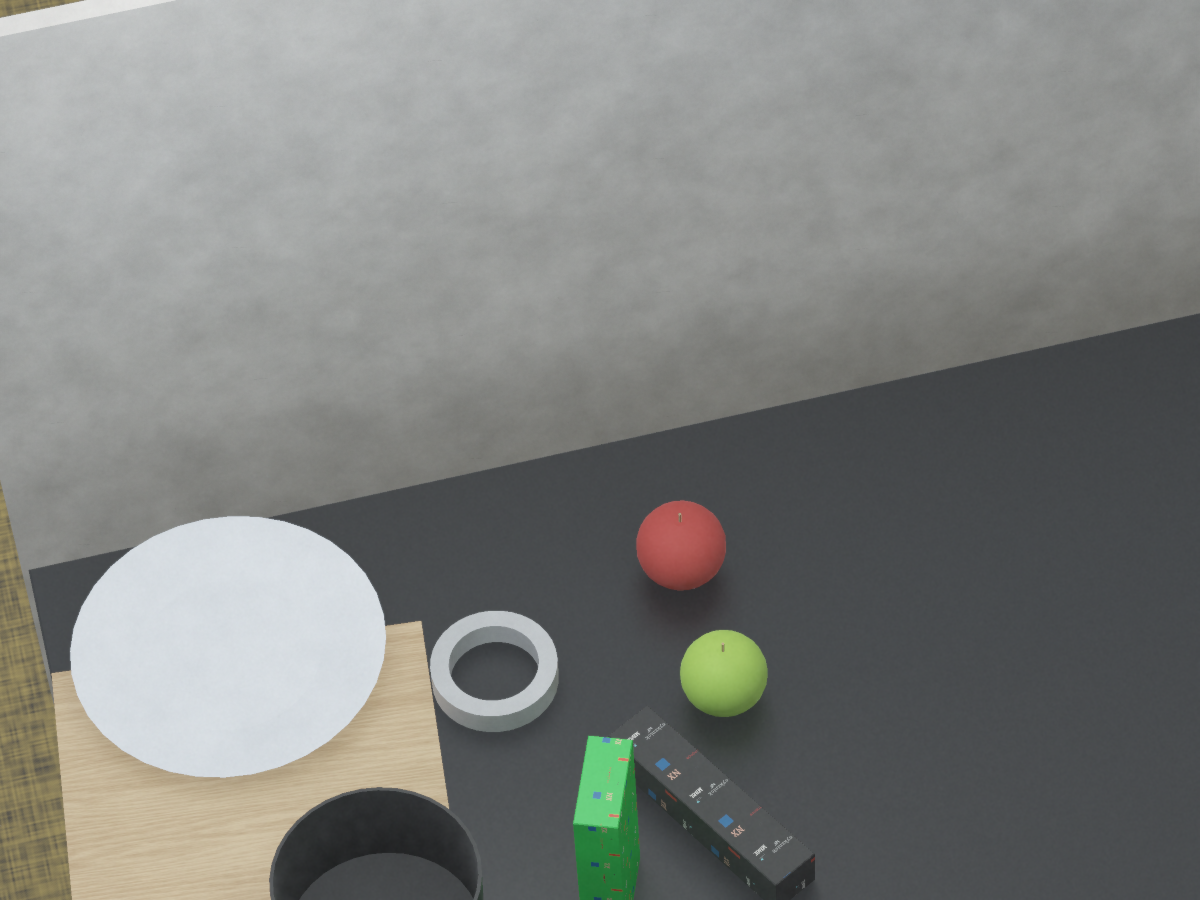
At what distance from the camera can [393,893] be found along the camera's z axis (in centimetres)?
388.7

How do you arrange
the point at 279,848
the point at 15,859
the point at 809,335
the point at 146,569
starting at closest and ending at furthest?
the point at 279,848 < the point at 146,569 < the point at 809,335 < the point at 15,859

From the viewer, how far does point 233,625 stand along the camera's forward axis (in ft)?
13.299

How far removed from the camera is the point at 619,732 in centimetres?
393.0

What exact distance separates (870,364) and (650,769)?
2.369 ft

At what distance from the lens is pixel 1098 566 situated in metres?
4.060

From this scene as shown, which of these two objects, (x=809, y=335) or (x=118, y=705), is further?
(x=809, y=335)

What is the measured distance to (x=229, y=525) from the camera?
4100mm

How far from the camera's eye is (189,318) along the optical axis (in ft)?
13.812

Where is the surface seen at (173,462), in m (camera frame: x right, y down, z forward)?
(-0.391, 0.011, 4.366)

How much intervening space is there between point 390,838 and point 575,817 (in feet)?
0.762

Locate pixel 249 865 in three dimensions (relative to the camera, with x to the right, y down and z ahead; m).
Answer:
(-0.288, 0.342, 3.914)

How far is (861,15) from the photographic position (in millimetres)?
4107

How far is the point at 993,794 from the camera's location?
12.883ft

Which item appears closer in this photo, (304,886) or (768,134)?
(304,886)

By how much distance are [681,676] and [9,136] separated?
718 millimetres

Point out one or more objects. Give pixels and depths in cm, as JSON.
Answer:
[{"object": "box", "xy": [607, 822], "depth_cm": 371.7}]

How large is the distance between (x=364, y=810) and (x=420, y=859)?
0.251ft
